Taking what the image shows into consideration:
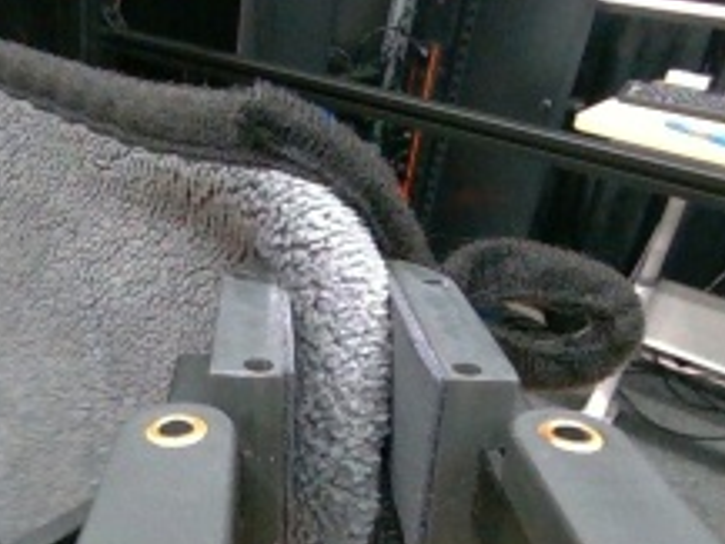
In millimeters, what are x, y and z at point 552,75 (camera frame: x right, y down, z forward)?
(352, -370, 1431)

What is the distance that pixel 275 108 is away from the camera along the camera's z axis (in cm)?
10.3

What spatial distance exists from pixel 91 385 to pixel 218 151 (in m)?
0.051

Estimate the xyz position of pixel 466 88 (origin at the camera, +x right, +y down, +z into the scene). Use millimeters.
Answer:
(231, -420, 1718)

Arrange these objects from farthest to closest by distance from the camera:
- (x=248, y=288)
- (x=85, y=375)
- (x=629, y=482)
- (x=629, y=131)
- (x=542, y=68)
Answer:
(x=542, y=68) > (x=629, y=131) > (x=85, y=375) > (x=248, y=288) > (x=629, y=482)

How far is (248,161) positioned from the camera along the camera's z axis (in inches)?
4.05

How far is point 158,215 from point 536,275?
0.205 feet

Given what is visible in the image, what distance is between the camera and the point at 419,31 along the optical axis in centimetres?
196.3

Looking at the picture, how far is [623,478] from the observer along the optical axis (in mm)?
67

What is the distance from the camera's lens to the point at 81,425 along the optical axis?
0.416ft

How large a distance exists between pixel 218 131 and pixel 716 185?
924mm

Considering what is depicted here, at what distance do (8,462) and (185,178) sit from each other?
0.245 feet

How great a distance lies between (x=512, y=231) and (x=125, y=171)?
4.737 feet

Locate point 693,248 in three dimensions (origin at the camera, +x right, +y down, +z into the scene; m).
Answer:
(0.729, -0.050, 1.719)

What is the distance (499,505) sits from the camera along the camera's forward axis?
2.87 inches

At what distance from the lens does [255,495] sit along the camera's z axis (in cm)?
7.5

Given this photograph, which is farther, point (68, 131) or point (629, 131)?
point (629, 131)

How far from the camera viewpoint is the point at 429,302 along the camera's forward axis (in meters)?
0.092

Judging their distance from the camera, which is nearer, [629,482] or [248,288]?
[629,482]

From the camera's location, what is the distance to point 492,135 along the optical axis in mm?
1016

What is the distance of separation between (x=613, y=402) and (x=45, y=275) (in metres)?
1.703

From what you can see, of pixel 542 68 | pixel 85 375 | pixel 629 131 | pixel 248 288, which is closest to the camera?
pixel 248 288

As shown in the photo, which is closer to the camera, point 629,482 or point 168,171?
point 629,482
